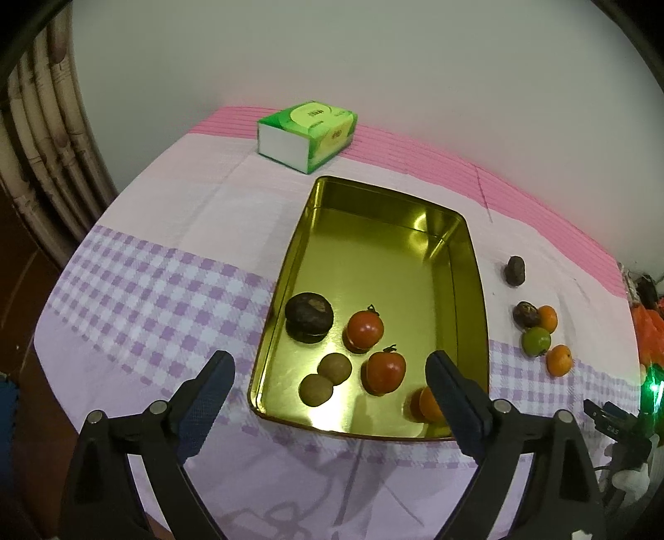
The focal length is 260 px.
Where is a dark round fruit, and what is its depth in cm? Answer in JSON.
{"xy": [308, 317], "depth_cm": 19.1}
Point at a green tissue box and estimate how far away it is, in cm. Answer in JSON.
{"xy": [306, 135], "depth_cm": 28.1}
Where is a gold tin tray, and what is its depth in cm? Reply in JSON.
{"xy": [477, 290], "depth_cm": 21.0}
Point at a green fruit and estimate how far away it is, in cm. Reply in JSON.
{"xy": [537, 341], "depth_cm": 21.3}
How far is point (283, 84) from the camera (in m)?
0.40
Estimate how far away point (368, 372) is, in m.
0.19
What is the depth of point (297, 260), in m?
0.24
